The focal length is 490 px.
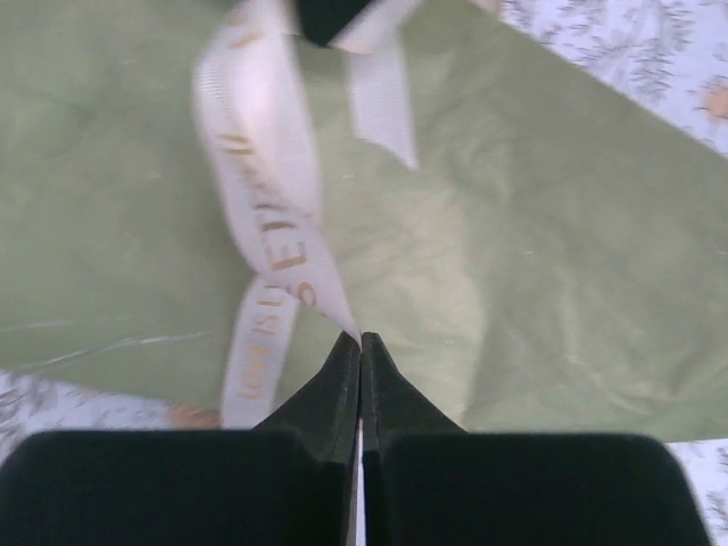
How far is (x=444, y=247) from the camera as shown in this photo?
219 mm

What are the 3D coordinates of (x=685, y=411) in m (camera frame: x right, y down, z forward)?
(0.139, 0.060, 0.206)

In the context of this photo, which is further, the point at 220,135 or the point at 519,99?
the point at 519,99

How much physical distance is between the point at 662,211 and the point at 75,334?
25.6 cm

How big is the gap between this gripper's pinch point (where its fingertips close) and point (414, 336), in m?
0.080

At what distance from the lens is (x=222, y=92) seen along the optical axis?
0.146 m

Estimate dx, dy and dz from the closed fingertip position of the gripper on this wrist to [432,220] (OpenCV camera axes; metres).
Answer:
(0.030, -0.044, 0.067)

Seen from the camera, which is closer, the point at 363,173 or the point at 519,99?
the point at 519,99

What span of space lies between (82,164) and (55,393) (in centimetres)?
15.8

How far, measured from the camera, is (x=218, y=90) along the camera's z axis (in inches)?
5.76

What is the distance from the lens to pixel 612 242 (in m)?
0.201

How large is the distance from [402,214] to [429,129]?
0.038m

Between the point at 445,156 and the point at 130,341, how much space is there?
16.5 centimetres

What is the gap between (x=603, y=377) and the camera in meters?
0.208

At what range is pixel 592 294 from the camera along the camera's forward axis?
205mm

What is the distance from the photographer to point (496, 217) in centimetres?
21.1

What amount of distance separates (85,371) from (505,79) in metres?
0.231

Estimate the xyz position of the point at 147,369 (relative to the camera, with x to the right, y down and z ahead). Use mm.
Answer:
(-103, 46, 233)

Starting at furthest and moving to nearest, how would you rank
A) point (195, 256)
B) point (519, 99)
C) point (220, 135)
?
1. point (195, 256)
2. point (519, 99)
3. point (220, 135)

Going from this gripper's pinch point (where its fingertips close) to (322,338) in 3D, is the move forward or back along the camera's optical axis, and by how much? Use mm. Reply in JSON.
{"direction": "forward", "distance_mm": 74}

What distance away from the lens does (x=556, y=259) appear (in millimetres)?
209

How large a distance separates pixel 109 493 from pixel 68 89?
0.221 m

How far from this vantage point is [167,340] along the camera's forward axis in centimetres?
22.4

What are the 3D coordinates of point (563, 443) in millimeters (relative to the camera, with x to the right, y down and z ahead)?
(14, 12, 33)

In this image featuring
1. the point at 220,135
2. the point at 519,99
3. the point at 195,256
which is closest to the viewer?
the point at 220,135

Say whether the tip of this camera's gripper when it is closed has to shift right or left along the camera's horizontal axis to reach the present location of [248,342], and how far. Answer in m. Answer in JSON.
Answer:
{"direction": "left", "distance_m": 0.053}
